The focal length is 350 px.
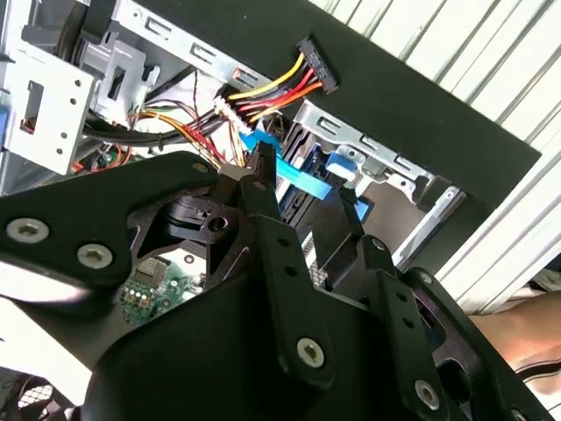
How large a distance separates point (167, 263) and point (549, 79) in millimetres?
438

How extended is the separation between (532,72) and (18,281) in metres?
0.417

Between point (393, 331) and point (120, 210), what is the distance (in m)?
0.068

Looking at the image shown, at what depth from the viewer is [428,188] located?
19.4 centimetres

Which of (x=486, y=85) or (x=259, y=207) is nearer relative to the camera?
(x=259, y=207)

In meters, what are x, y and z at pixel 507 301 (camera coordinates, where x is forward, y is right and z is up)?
(0.457, 0.304, -0.123)

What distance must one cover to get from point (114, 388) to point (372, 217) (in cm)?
28.7

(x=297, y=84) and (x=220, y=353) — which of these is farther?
(x=297, y=84)

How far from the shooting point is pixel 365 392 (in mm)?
69

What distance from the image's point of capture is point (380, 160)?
0.618ft

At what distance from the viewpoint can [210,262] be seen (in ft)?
0.361

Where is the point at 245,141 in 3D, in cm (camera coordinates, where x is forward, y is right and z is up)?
(20.1, -1.9, 3.9)

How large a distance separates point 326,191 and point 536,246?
0.374 meters

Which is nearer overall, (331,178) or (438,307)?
(438,307)

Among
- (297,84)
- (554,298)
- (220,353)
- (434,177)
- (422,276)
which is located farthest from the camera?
(554,298)

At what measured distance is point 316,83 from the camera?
0.156 metres

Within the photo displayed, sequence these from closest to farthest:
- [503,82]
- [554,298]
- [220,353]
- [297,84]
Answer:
[220,353] → [297,84] → [503,82] → [554,298]

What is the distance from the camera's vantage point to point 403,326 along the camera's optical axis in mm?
83

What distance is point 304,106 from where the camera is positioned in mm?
175

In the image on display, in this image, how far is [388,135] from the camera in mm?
176

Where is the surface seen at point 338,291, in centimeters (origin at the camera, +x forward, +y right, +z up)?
(11.9, 2.0, -2.8)

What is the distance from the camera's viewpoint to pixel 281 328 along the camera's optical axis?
0.065 meters
